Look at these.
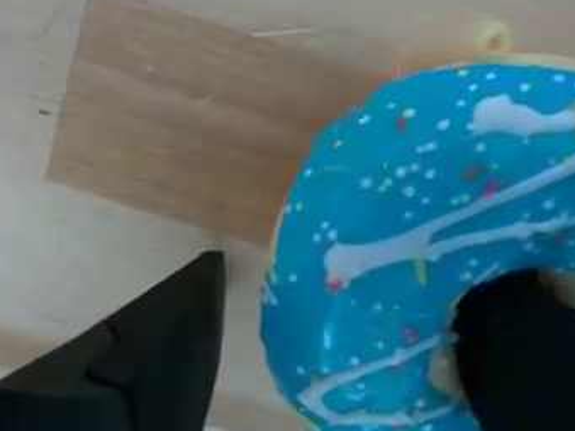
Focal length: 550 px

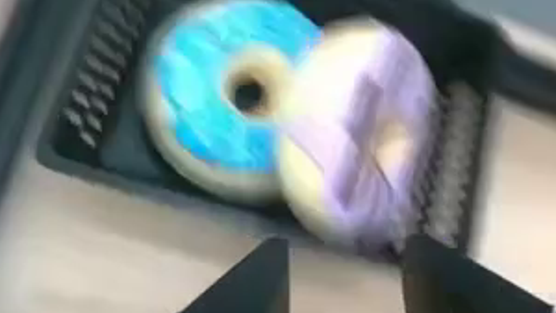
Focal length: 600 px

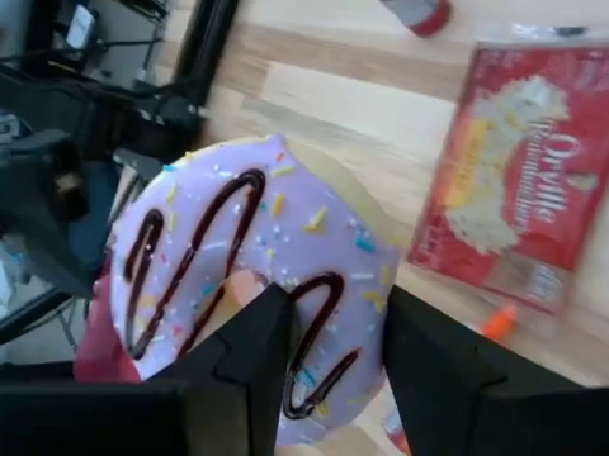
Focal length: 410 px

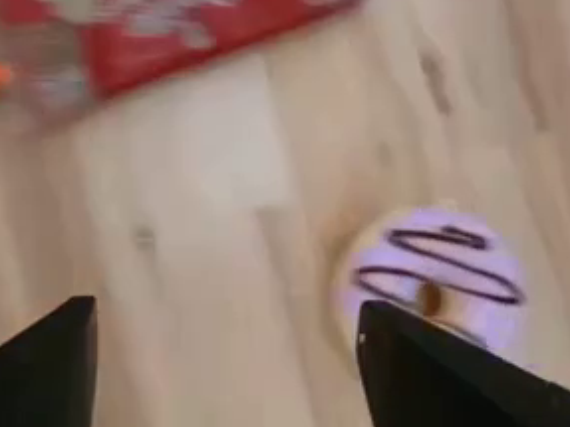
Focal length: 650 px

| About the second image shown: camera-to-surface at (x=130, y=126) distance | 24.9 centimetres |
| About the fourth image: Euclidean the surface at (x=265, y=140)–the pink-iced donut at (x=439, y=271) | 9.8 centimetres |
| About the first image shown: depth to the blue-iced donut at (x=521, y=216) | 7.6 centimetres |
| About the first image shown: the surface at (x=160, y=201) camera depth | 10.7 centimetres |
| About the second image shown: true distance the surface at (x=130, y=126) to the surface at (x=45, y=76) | 3.8 centimetres |
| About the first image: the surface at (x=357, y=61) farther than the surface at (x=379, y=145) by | 2.2 centimetres |
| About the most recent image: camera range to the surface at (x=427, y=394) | 8.6 centimetres |
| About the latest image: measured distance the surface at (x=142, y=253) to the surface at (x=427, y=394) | 21.6 centimetres |
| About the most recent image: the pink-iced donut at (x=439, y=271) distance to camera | 30.5 centimetres |
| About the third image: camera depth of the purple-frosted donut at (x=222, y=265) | 9.9 centimetres |
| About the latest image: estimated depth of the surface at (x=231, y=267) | 29.6 centimetres |
